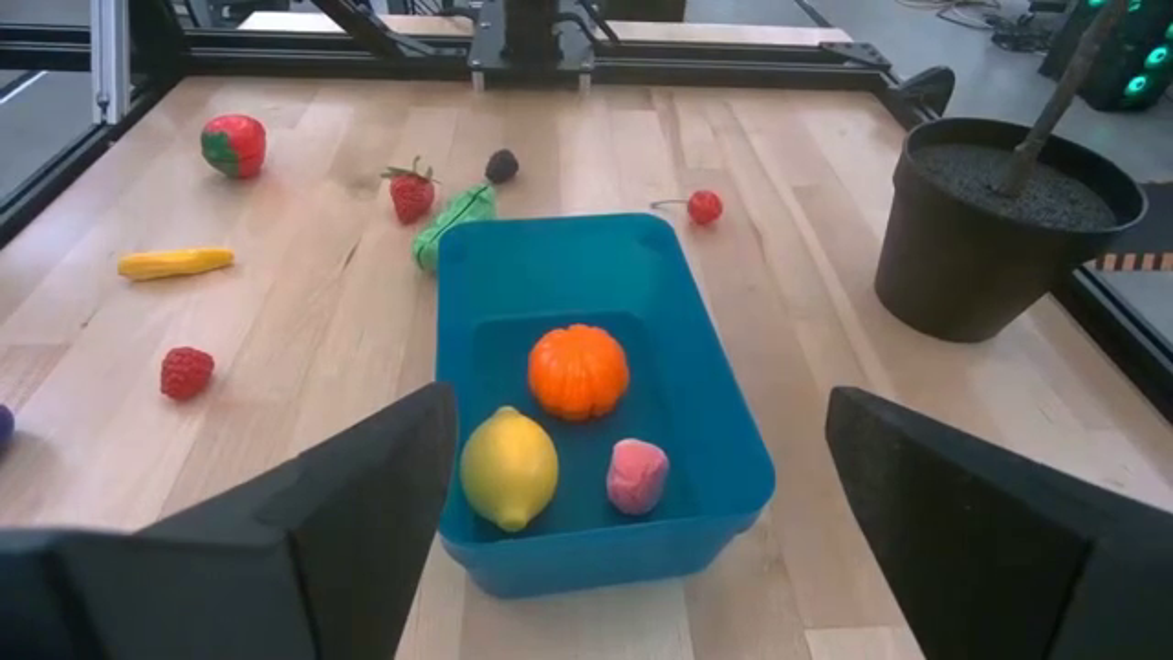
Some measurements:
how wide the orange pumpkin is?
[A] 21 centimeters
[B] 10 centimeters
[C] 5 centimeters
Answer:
[C]
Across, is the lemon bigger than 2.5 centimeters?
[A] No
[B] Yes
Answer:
[B]
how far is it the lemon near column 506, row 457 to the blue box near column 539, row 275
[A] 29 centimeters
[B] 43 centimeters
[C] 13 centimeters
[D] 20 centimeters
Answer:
[C]
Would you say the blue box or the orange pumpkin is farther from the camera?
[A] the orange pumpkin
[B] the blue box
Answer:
[B]
